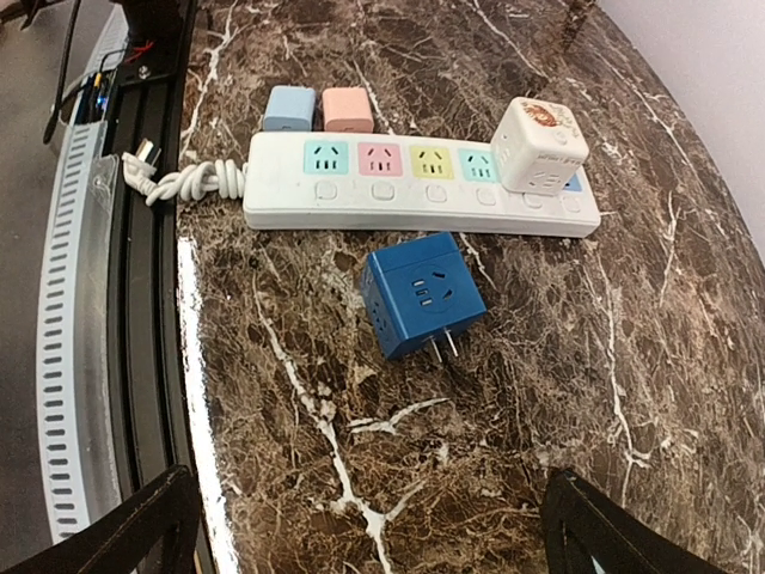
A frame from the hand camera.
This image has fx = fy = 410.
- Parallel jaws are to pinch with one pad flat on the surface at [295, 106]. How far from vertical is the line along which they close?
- approx. 3 deg
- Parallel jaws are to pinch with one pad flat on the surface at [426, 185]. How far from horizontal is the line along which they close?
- approx. 90 deg
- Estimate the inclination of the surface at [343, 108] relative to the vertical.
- approx. 86 deg
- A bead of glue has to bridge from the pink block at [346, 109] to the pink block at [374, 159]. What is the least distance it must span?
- approx. 3 cm
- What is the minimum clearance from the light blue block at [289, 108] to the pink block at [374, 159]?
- approx. 5 cm
